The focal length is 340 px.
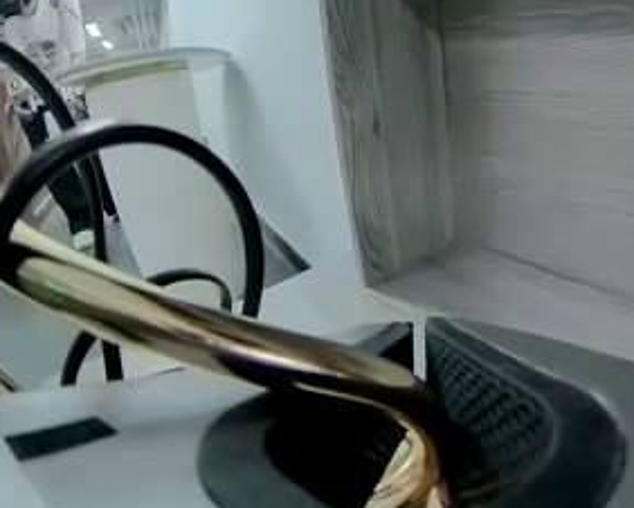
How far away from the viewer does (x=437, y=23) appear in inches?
9.99

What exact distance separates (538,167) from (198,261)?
0.894 meters

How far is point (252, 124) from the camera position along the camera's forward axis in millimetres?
1095

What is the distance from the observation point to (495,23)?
20.9 cm

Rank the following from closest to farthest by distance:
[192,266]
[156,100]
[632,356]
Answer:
[632,356], [156,100], [192,266]

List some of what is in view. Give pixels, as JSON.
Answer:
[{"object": "black cord", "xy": [100, 135]}, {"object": "curved brass tube", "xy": [138, 324]}]

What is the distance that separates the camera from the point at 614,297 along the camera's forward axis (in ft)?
0.716

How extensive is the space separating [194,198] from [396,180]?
2.368 feet

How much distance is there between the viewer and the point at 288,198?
1.001m

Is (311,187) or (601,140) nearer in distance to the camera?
(601,140)

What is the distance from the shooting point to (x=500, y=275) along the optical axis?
0.290 m

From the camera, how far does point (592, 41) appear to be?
0.496 feet

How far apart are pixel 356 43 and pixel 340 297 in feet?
0.735

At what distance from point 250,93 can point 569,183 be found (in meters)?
1.000

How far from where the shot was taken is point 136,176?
2.733ft

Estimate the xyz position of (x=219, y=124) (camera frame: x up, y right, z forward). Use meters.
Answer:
(0.606, -0.503, 1.628)

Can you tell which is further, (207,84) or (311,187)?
(207,84)

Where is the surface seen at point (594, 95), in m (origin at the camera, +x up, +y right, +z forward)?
(0.105, 0.194, 0.169)
